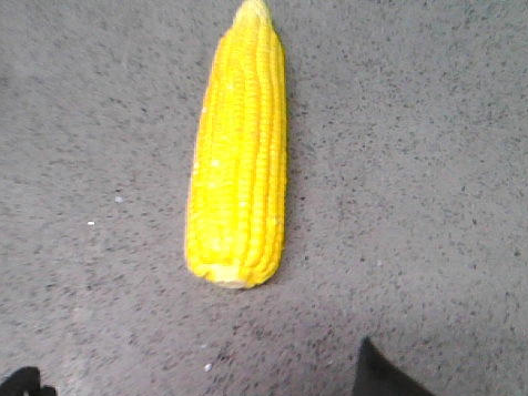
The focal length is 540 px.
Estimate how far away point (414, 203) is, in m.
0.320
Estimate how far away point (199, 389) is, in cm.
28.6
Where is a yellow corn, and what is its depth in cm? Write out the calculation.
Location: (236, 189)
Edges: (196, 141), (285, 145)
Span in the image = sqrt((285 - 196)^2 + (145 - 141)^2) = 89 px
Physical span ≈ 4.8 cm
Depth = focal length * physical span / span in the image = 540 * 4.8 / 89 = 29.1 cm
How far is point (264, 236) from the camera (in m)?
0.273
